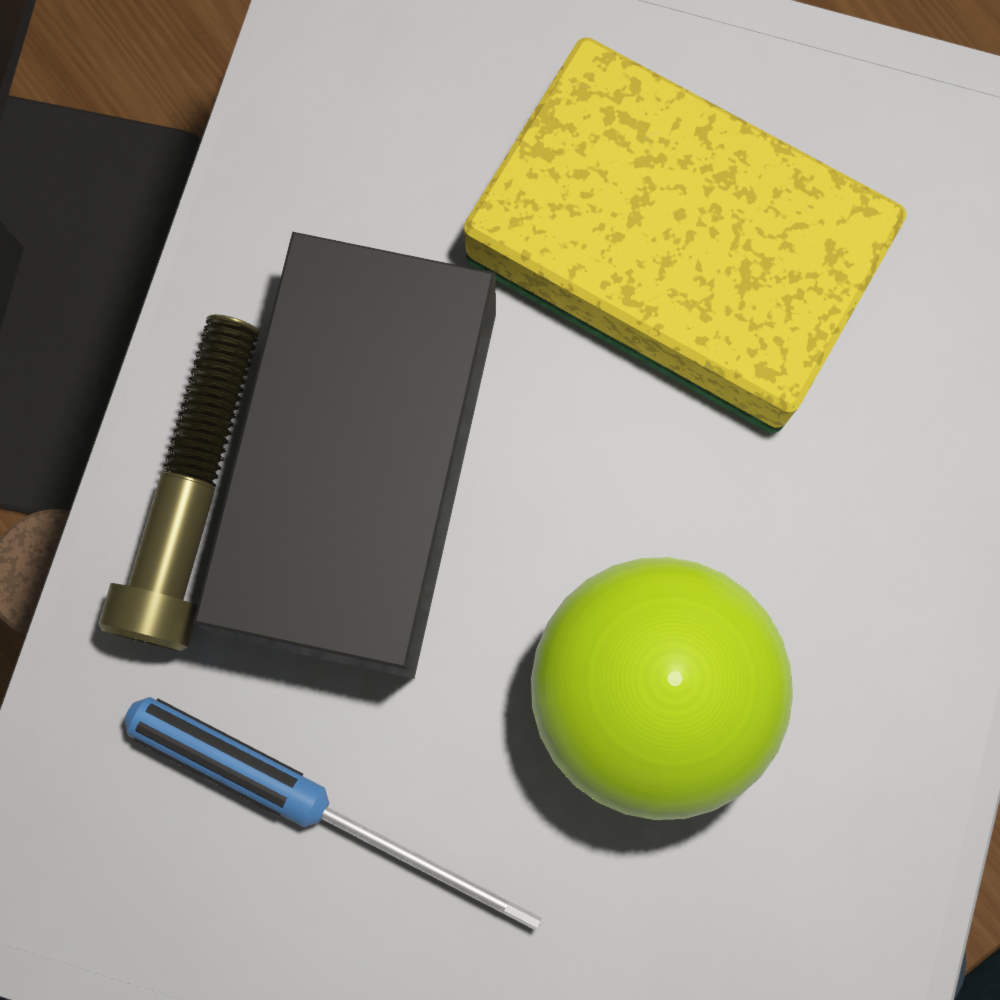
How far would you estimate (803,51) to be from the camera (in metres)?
0.452

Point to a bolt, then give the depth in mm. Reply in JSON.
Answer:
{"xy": [183, 494], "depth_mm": 408}

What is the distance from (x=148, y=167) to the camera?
80.2 centimetres

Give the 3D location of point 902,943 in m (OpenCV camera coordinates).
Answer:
(0.109, 0.120, 0.405)

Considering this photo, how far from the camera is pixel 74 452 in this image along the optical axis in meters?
0.773

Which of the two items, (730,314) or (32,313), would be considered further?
(32,313)

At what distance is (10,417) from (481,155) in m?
0.417

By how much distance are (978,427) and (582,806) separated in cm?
15.7

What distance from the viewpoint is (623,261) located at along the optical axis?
411 mm

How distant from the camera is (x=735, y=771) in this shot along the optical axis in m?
0.360

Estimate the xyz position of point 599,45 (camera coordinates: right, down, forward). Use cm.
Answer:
(2.8, -12.8, 42.3)

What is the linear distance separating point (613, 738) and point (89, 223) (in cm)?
54.4

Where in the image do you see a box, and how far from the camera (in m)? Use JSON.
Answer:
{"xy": [350, 455], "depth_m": 0.391}

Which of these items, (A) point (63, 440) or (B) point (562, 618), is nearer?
(B) point (562, 618)

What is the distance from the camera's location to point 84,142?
804 millimetres

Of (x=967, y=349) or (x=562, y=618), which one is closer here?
(x=562, y=618)

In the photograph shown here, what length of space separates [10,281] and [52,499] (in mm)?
119

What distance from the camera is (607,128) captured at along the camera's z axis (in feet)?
1.371

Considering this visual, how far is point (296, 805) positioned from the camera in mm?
400
